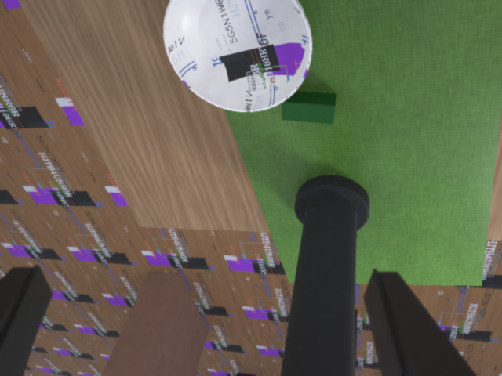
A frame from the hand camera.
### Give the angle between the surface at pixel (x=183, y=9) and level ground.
approx. 46 degrees

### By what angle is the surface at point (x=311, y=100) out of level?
approx. 88 degrees

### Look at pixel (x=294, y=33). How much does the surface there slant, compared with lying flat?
approx. 34 degrees

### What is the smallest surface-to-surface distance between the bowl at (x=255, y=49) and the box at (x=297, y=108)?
approx. 0.6 centimetres

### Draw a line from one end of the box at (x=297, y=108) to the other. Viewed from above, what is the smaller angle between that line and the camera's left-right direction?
approx. 3 degrees

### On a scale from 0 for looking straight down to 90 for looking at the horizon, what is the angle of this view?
approx. 46 degrees

